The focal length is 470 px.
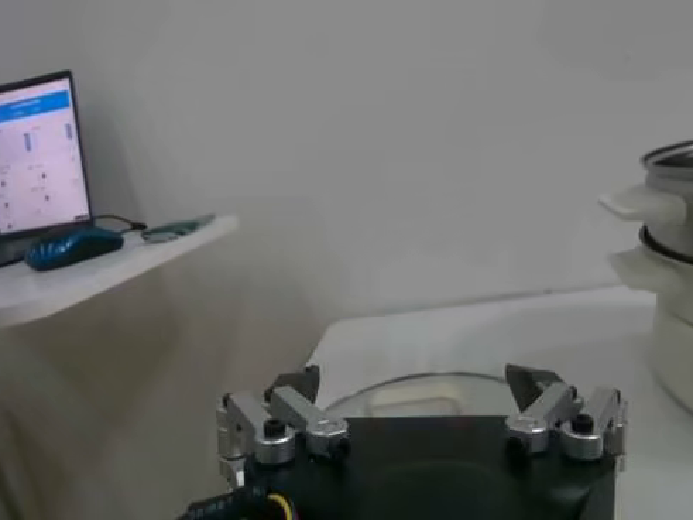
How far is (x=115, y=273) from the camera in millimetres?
445

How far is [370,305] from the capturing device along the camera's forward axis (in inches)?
30.79

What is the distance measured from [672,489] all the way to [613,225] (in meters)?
0.438

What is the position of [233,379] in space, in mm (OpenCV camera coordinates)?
(-207, 221, 881)

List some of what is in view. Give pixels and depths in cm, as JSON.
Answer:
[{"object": "cover", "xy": [426, 393], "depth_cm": 51.1}, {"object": "laptop", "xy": [11, 156], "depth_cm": 76.3}]

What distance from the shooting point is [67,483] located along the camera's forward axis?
105.0 cm

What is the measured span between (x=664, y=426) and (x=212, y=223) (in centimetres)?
54.5

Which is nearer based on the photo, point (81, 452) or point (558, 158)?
point (558, 158)

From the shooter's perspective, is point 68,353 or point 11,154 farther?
point 68,353

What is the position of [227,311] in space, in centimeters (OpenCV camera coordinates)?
(-20.7, 9.1, 84.3)

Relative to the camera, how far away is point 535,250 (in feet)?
2.279

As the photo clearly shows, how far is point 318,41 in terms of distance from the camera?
679 mm

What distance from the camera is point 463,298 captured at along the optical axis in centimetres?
74.2

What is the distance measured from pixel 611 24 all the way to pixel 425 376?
1.712 ft

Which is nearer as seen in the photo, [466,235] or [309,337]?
[466,235]

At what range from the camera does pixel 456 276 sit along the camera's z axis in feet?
2.411

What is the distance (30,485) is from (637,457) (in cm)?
121.8

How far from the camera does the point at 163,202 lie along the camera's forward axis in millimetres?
811
